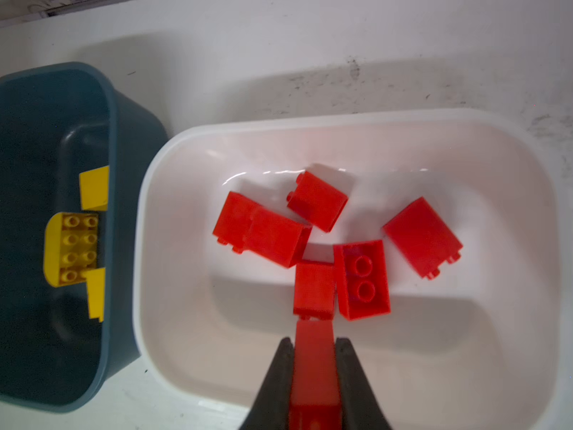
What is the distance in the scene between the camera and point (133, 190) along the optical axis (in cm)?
20.3

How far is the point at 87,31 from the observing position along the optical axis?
295 millimetres

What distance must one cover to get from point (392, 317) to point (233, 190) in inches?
6.65

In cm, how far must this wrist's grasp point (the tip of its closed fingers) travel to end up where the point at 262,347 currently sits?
13.1

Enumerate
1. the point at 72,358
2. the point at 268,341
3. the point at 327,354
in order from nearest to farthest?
1. the point at 327,354
2. the point at 268,341
3. the point at 72,358

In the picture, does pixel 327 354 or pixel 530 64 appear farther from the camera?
pixel 530 64

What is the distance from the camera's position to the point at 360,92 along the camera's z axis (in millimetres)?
199

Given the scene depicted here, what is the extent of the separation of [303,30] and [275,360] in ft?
0.798

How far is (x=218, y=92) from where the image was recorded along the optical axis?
0.240 metres

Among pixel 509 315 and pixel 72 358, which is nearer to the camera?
pixel 509 315

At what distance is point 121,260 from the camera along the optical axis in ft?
0.634

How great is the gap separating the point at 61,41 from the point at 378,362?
18.27 inches

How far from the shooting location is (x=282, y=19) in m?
0.224

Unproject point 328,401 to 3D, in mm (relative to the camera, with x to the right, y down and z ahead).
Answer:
(12, 48, 66)

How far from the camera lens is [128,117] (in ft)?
0.656

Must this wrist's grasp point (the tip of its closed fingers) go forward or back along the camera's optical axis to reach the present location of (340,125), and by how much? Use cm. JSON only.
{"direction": "forward", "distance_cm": 4.9}

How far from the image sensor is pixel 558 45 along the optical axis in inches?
6.18

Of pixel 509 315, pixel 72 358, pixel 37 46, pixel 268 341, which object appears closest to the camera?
pixel 509 315

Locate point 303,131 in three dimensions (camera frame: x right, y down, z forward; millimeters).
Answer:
(12, -51, 158)

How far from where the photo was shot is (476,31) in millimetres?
174

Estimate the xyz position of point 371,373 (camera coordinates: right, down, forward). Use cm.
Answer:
(6.4, 11.0, 17.5)

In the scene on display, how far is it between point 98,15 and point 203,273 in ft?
0.984

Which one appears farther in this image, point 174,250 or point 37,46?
point 37,46

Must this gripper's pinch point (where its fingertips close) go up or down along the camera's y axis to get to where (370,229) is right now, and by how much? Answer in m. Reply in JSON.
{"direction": "up", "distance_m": 0.039}

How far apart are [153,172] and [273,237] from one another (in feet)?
0.313

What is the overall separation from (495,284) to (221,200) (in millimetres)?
226

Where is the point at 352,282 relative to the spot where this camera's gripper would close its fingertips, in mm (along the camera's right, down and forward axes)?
(39, -5, 76)
